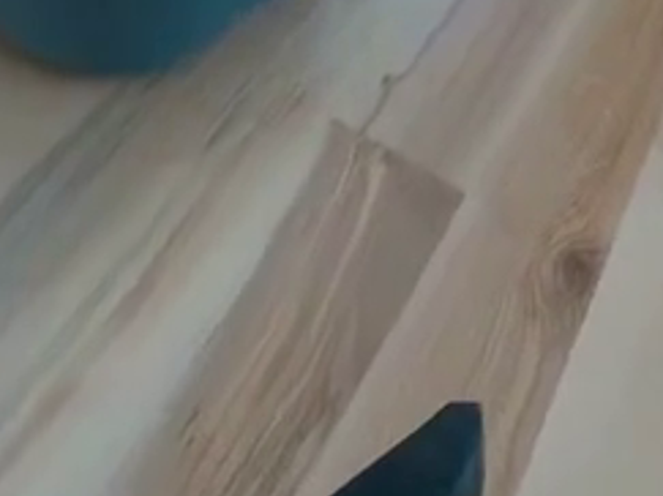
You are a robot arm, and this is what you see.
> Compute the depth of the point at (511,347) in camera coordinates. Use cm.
The depth of the point at (511,347) is 21.6 cm.
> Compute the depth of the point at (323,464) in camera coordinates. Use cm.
The depth of the point at (323,464) is 18.9 cm.
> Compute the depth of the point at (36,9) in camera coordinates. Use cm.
The depth of the point at (36,9) is 21.3 cm.
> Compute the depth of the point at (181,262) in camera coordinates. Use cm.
The depth of the point at (181,262) is 21.0 cm.
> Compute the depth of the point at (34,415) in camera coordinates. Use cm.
The depth of the point at (34,415) is 18.4 cm.
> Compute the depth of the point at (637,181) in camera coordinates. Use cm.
The depth of the point at (637,181) is 25.9 cm.
